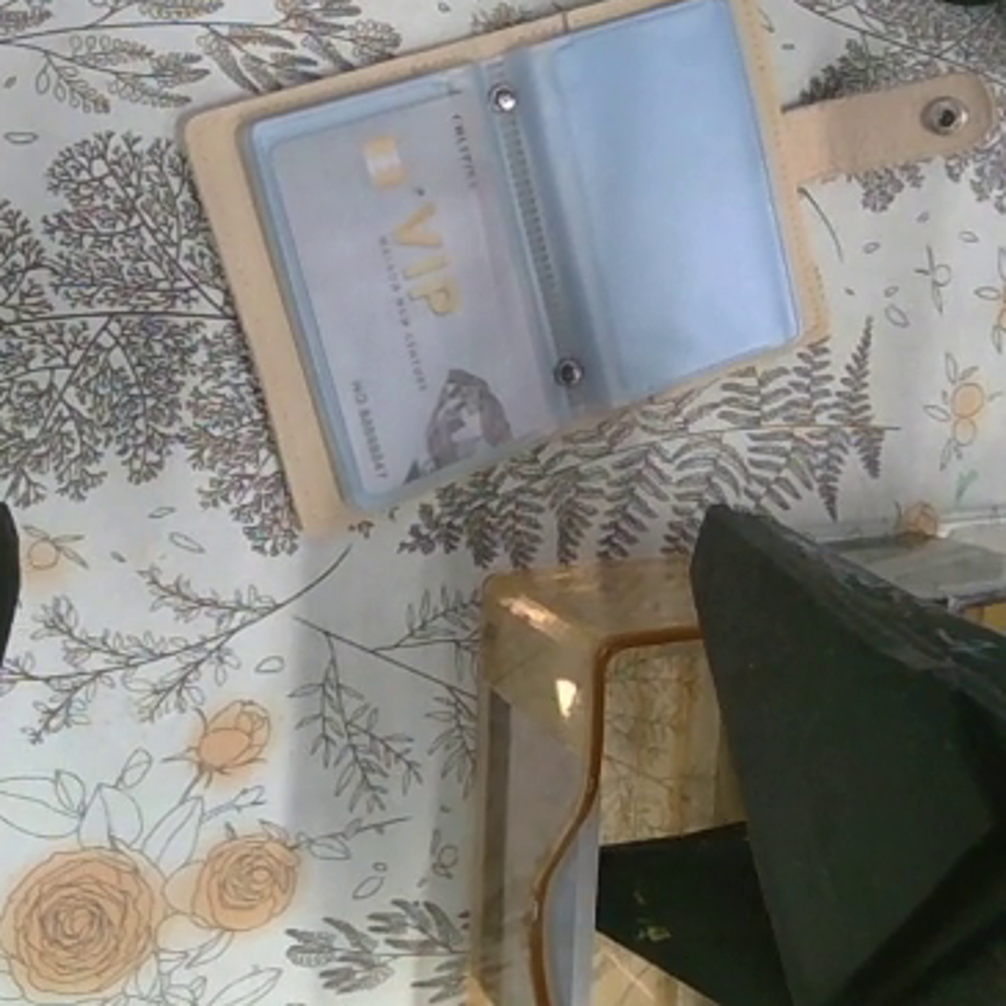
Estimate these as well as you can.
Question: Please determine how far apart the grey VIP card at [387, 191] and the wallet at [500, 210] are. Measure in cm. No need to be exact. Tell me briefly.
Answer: ~3 cm

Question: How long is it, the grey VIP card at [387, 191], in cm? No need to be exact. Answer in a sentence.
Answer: My estimate is 9 cm.

